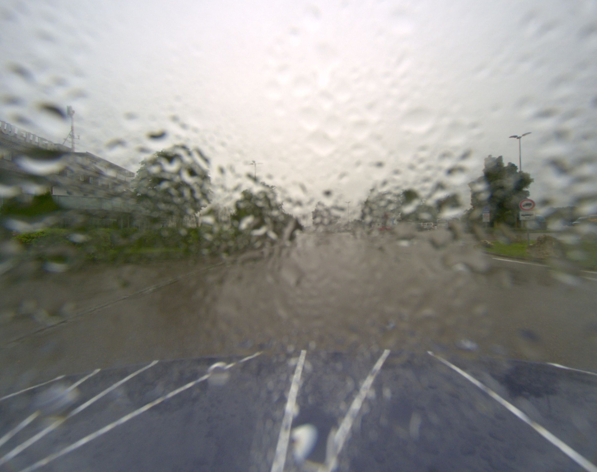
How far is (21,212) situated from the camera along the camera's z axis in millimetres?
14249

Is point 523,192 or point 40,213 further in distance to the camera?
point 523,192

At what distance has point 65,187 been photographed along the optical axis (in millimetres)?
27565

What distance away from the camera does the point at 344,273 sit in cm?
828

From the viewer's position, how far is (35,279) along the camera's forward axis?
881 cm

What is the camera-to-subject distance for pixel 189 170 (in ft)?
54.4

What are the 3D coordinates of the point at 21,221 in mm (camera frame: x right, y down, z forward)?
(-15435, -810, 14141)

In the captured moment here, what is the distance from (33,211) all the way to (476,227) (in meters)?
39.8

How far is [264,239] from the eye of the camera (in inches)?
807

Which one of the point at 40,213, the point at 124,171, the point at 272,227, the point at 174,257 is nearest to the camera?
the point at 174,257

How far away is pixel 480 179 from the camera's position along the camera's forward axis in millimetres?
25190

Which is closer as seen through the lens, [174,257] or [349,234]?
[174,257]

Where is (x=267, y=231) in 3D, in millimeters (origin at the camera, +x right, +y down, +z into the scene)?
(-2639, -376, 21128)

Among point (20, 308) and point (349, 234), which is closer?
point (20, 308)

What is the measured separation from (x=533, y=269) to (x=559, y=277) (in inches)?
45.8

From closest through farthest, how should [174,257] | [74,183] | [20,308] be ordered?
[20,308] → [174,257] → [74,183]

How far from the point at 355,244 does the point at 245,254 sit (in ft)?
28.7

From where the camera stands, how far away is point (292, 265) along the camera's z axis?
406 inches

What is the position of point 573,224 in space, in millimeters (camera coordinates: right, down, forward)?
(68582, -2886, 59871)

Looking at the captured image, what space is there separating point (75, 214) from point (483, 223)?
42199mm

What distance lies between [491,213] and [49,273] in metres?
32.3

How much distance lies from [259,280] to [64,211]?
21165 millimetres

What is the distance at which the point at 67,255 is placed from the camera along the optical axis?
30.8 feet
